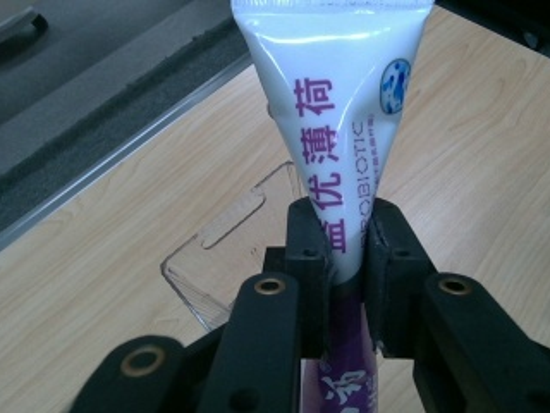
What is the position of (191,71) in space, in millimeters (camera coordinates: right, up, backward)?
(-301, 492, -1384)

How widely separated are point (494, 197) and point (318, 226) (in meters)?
0.318

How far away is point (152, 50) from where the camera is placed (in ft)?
4.759

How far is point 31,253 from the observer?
0.387 meters

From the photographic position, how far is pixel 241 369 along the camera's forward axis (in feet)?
0.174

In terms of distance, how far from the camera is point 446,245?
0.324m

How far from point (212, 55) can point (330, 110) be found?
1.456 m

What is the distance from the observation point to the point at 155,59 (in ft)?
4.687

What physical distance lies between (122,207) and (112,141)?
0.984 metres

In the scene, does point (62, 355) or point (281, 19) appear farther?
point (62, 355)

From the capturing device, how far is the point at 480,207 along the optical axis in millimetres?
335

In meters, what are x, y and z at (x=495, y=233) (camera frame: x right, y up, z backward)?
(0.200, -0.024, -0.322)

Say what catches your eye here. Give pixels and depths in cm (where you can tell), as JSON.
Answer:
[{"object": "toothpaste tube", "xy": [342, 129], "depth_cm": 7.9}, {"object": "clear box", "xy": [224, 250]}]

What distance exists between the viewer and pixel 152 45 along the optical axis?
146.4 cm

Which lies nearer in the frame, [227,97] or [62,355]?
[62,355]

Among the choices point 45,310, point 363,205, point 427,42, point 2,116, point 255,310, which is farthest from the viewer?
point 2,116

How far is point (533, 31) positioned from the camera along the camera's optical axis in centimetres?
114.0

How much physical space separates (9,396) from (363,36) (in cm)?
39.6
